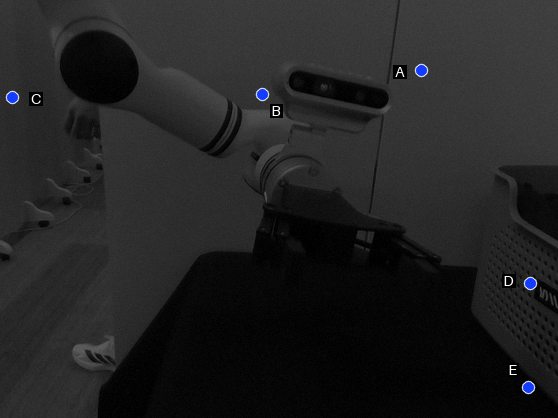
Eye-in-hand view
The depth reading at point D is 22 inches.
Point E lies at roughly 22 inches from the camera.
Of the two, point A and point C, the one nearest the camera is point A.
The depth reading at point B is 30 inches.
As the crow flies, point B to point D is 17 inches.
